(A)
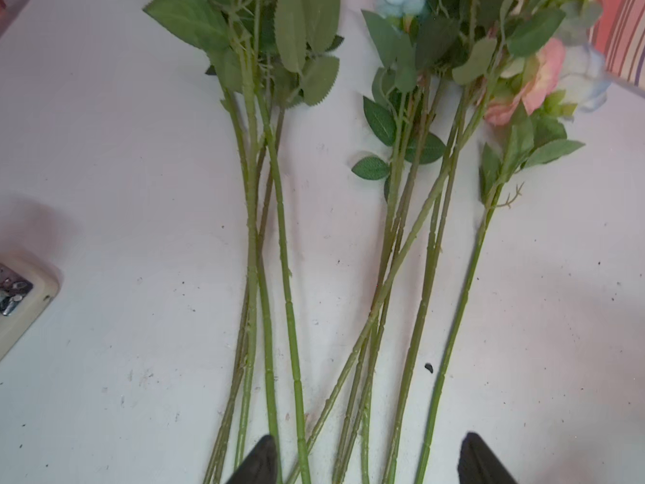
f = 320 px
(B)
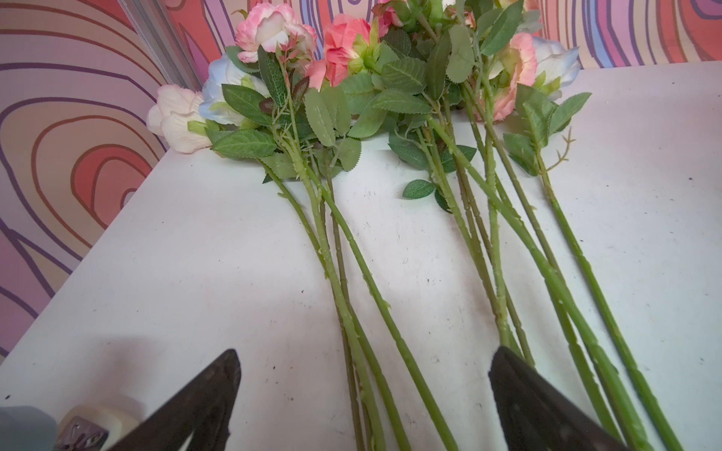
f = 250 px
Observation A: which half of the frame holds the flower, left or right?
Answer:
right
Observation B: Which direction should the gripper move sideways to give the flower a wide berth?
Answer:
right
